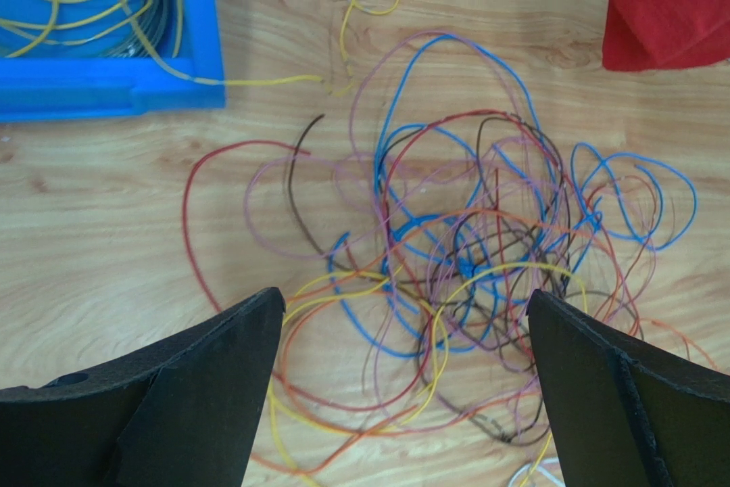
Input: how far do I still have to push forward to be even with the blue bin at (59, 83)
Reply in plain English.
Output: Along the tool axis, the blue bin at (59, 83) sits beyond the tool tip by 9.0 cm.
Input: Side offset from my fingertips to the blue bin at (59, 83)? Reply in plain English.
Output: The side offset from the fingertips to the blue bin at (59, 83) works out to 14.8 cm left.
